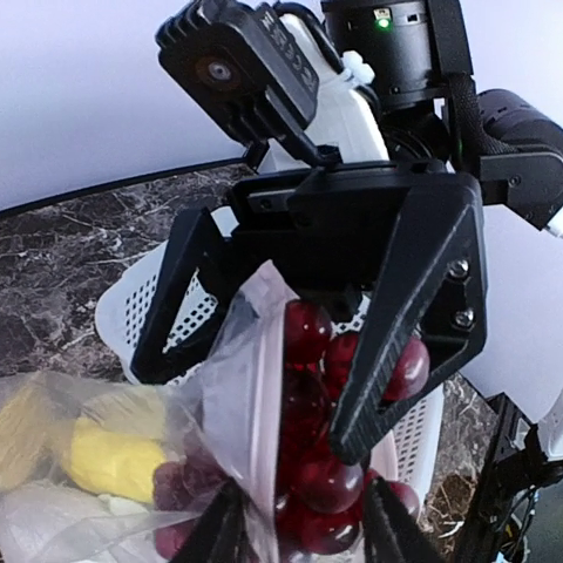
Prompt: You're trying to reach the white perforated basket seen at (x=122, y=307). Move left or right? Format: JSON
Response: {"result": "left"}

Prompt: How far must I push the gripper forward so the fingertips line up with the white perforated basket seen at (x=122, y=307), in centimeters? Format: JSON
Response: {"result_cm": 23.2}

